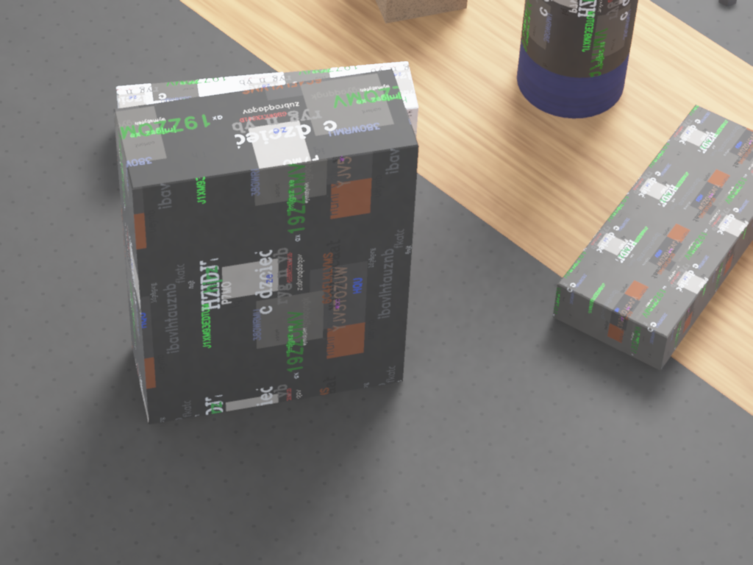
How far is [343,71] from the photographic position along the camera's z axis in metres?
1.568

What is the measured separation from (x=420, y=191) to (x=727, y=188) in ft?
0.668

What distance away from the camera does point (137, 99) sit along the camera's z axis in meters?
1.544

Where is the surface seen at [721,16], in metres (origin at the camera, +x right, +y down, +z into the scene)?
(0.249, -0.192, 1.670)

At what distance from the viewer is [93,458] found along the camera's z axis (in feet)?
4.599

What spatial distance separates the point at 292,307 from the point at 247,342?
38mm

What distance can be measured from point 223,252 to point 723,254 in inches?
13.79

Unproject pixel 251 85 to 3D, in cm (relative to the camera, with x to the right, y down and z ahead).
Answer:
(-8.5, -13.3, 155.6)

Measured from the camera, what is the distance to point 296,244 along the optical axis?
1322 mm

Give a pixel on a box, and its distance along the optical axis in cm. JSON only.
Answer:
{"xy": [268, 242], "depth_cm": 131.4}

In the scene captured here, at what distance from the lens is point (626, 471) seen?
1409 millimetres

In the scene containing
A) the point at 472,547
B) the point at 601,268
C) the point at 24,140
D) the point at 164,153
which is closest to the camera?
the point at 164,153

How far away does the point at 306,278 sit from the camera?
1.347 meters

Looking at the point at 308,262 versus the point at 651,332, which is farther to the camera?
the point at 651,332

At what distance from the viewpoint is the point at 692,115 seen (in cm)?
155.7

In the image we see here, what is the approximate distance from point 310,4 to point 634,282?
35.5cm

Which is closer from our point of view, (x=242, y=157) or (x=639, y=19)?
(x=242, y=157)

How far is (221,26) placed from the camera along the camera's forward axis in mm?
1646
